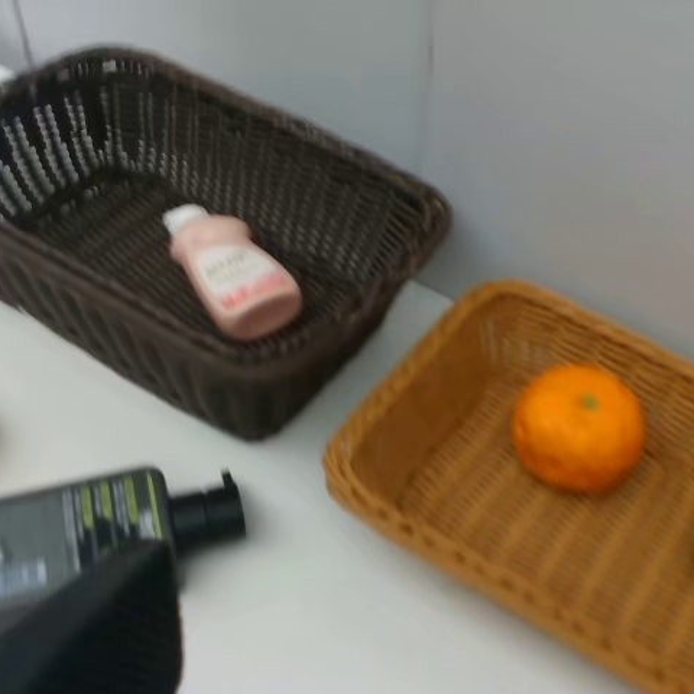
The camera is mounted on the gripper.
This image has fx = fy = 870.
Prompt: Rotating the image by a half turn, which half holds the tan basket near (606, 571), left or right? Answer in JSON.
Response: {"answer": "left"}

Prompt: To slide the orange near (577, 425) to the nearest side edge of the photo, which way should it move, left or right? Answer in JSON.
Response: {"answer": "right"}

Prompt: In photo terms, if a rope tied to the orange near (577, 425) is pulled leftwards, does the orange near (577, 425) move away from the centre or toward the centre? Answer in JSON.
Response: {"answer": "toward the centre"}

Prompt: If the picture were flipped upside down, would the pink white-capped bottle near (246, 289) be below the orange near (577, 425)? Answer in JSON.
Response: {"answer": "yes"}

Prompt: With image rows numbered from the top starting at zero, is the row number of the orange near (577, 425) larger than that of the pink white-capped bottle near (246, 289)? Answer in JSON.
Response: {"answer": "yes"}

